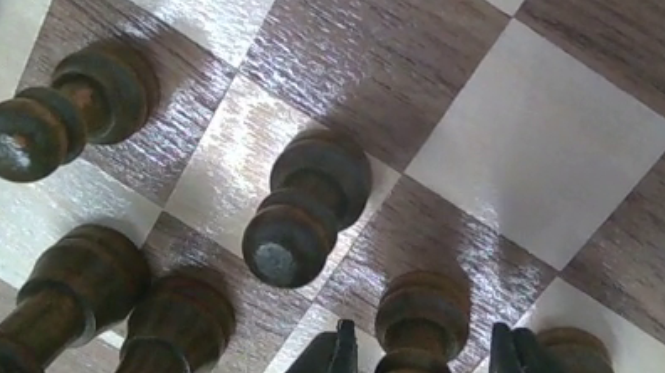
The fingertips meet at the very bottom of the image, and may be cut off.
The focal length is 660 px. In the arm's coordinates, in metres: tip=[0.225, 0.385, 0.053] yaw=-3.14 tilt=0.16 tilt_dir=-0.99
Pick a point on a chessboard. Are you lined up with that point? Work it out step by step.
Chessboard: pixel (625, 37)
Going straight down, the gripper lands at: (423, 361)
Error right in the image ~ 0.028 m
Error up in the image ~ 0.045 m
Image right, in the arm's axes = (cos(yaw), sin(yaw)) = (cos(-3.14), sin(-3.14)) = (-1.000, -0.002)
Image up, in the arm's axes = (-sin(yaw), cos(yaw)) = (0.002, -1.000)
Move = error right * image right + error up * image up = 0.028 * (-1.000, -0.002) + 0.045 * (0.002, -1.000) = (-0.028, -0.045) m
Target = tip + move = (0.225, 0.385) + (-0.028, -0.045) = (0.197, 0.340) m
Distance to move = sqrt((-0.028)**2 + (-0.045)**2) = 0.053 m
Lined up (within 0.02 m)? 0.053 >= 0.02, so no
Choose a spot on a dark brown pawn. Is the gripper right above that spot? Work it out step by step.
Dark brown pawn: pixel (99, 101)
Going straight down, the gripper lands at: (423, 361)
Error right in the image ~ -0.047 m
Error up in the image ~ 0.037 m
Image right, in the arm's axes = (cos(yaw), sin(yaw)) = (cos(-3.14), sin(-3.14)) = (-1.000, -0.002)
Image up, in the arm's axes = (-sin(yaw), cos(yaw)) = (0.002, -1.000)
Move = error right * image right + error up * image up = -0.047 * (-1.000, -0.002) + 0.037 * (0.002, -1.000) = (0.047, -0.037) m
Target = tip + move = (0.225, 0.385) + (0.047, -0.037) = (0.272, 0.348) m
Distance to move = sqrt(0.047**2 + (-0.037)**2) = 0.060 m
Lined up (within 0.02 m)? 0.060 >= 0.02, so no
